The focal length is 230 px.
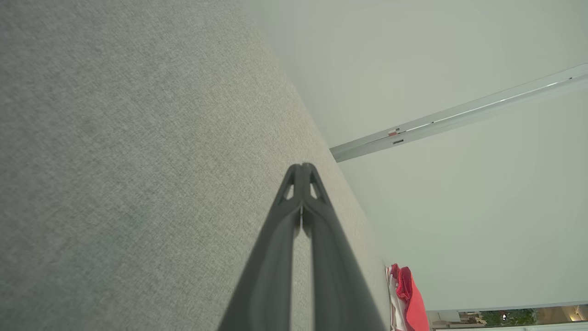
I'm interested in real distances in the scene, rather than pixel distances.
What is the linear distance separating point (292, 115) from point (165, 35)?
7.83 inches

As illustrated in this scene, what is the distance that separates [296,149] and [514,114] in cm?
68.2

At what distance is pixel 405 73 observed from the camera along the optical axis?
629 mm

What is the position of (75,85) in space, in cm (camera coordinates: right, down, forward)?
(-12.5, -4.1, 12.2)

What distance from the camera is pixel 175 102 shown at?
6.85 inches

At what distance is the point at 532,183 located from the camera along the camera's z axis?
68.9 cm

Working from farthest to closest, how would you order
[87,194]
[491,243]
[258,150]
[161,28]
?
[491,243] > [258,150] > [161,28] > [87,194]

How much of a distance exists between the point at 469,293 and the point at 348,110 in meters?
1.092

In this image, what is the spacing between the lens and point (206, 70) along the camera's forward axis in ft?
0.697

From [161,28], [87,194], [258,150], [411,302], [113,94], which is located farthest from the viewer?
[411,302]

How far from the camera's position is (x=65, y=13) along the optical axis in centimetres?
12.7

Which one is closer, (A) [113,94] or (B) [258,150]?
(A) [113,94]

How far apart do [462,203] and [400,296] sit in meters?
0.490

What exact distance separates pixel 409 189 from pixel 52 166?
92.4 cm

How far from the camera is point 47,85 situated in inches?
4.37

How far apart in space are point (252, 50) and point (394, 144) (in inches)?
24.16

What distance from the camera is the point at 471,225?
2.730 feet

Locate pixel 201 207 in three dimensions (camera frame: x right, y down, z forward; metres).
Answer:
(-0.070, 0.037, 0.167)

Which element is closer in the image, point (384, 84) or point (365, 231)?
point (365, 231)

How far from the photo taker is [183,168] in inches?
6.44

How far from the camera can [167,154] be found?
15.7 cm

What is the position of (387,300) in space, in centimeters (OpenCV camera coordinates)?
(20.6, 31.9, 48.8)

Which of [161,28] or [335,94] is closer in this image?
[161,28]
